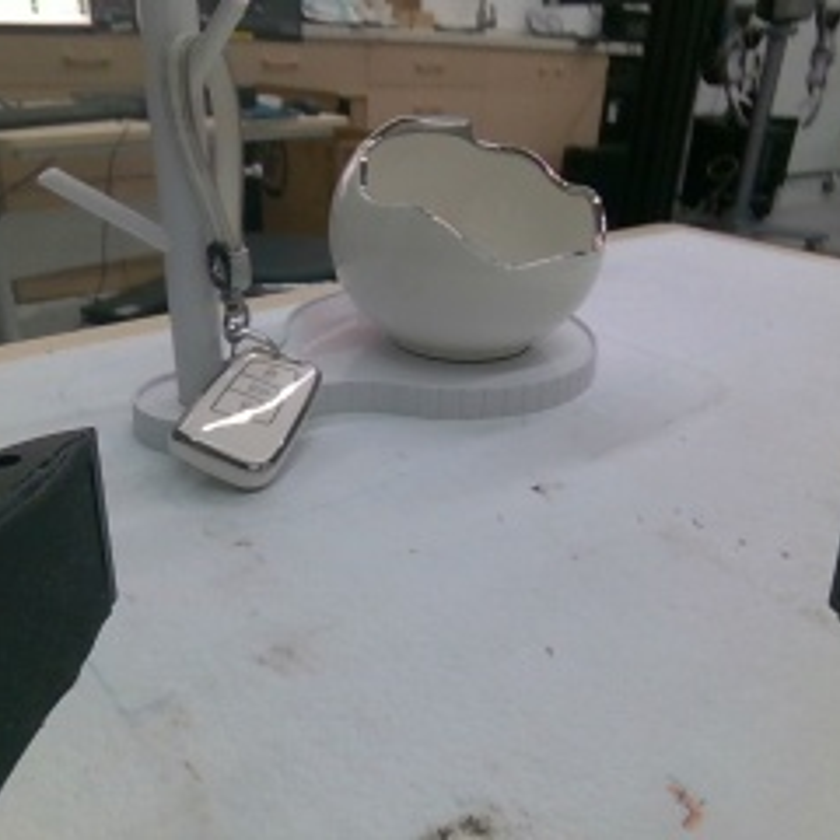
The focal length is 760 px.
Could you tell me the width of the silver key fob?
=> 4.0 cm
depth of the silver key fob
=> 28.2 cm
